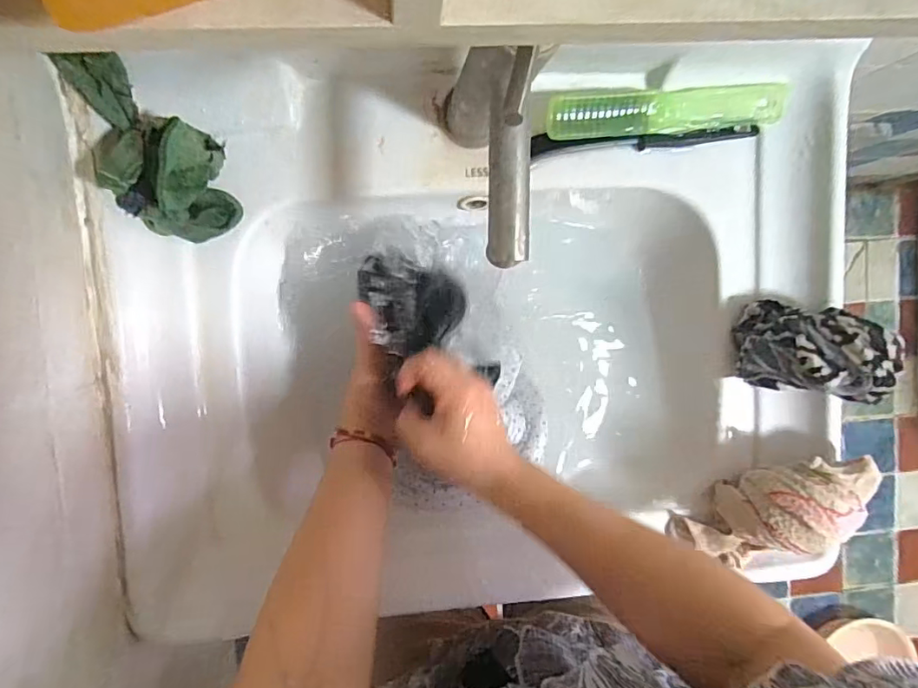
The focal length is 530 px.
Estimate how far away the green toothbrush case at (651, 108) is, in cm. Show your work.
Edge pixels: (544, 118), (785, 105)
Physical size ≈ 20.3 cm
Size in pixels = √((785 − 544)² + (118 − 105)²) = 241 px
Depth = focal length × physical size / size in pixels = 530 × 20.3 / 241 = 44.6 cm
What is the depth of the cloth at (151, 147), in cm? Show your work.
Edge pixels: (47, 54), (240, 221)
Physical size ≈ 18.8 cm
Size in pixels = √((240 − 47)² + (221 − 54)²) = 255 px
Depth = focal length × physical size / size in pixels = 530 × 18.8 / 255 = 39.1 cm
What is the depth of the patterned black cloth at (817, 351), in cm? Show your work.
Edge pixels: (730, 333), (905, 359)
Physical size ≈ 14.6 cm
Size in pixels = √((905 − 730)² + (359 − 333)²) = 177 px
Depth = focal length × physical size / size in pixels = 530 × 14.6 / 177 = 43.7 cm
